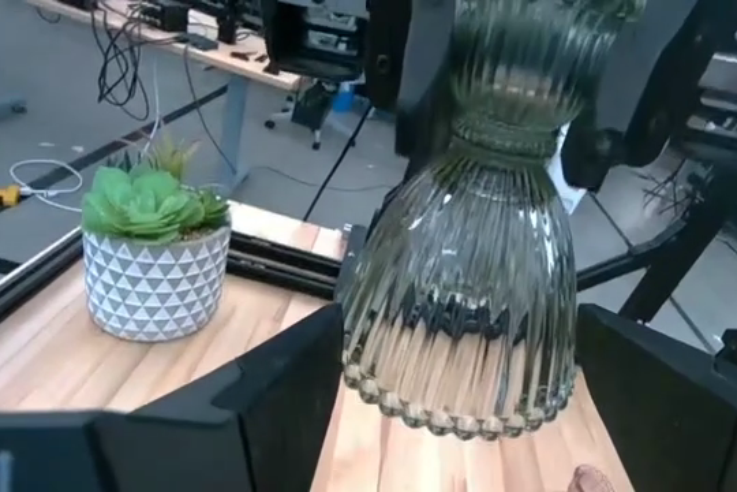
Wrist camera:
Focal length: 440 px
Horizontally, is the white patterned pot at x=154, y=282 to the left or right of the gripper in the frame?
left
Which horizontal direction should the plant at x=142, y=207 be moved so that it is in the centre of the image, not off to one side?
right
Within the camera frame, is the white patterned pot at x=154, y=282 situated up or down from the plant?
down
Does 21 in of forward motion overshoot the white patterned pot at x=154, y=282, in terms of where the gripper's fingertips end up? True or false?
True
